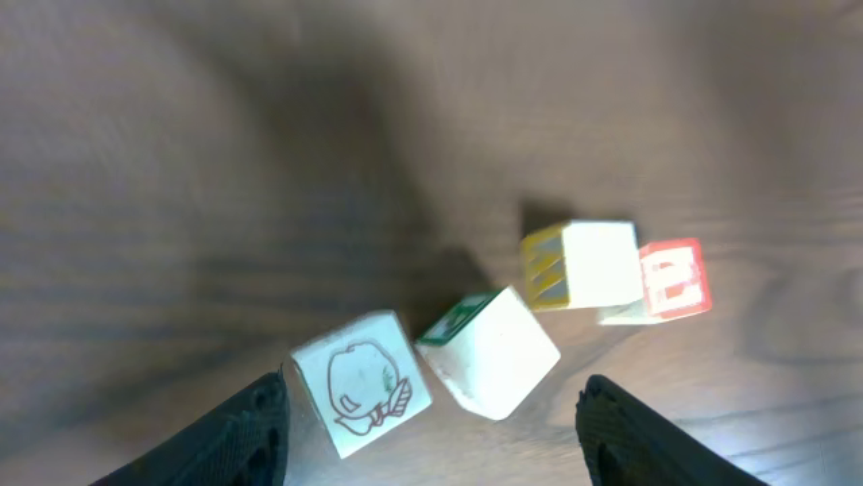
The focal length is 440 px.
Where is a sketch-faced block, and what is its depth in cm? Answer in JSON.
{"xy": [358, 363], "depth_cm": 12.2}
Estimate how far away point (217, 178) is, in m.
0.144
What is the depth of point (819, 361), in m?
0.251
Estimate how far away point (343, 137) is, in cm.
16.3
